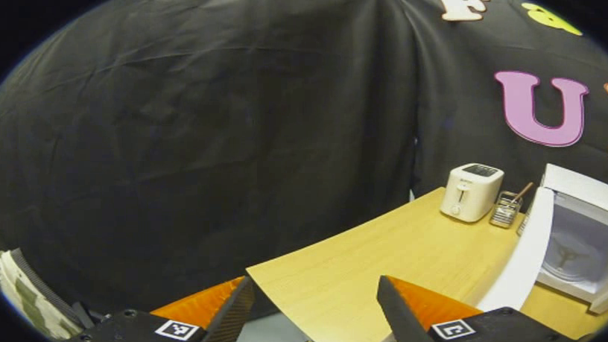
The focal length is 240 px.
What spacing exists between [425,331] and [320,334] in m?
0.261

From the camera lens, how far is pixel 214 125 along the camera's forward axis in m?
0.528

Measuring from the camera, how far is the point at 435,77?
697 mm

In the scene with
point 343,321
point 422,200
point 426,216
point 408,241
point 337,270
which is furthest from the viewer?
point 422,200

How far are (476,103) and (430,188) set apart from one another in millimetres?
394

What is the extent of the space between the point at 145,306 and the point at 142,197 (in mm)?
432

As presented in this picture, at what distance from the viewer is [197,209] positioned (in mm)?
553

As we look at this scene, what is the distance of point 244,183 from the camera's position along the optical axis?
1.952ft

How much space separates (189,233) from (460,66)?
1.026 meters

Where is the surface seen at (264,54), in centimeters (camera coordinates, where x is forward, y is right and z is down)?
(53.6, -10.2, -34.1)

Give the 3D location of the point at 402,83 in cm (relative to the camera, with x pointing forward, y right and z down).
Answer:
(72.4, 33.3, -35.1)

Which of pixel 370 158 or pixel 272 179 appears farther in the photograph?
pixel 370 158

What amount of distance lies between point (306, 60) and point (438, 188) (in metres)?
0.645

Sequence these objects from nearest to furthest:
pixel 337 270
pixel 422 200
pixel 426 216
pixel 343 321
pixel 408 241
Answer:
1. pixel 343 321
2. pixel 337 270
3. pixel 408 241
4. pixel 426 216
5. pixel 422 200

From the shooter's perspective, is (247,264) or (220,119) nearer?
(220,119)

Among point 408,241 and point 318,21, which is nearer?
point 408,241

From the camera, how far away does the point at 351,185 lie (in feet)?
2.397

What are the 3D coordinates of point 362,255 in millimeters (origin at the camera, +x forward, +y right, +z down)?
(429, 114, 186)

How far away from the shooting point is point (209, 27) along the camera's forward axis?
454 mm

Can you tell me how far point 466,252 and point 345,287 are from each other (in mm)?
282

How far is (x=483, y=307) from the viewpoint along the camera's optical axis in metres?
0.240

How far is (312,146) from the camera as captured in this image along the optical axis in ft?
2.136

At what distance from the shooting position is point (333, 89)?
0.639m
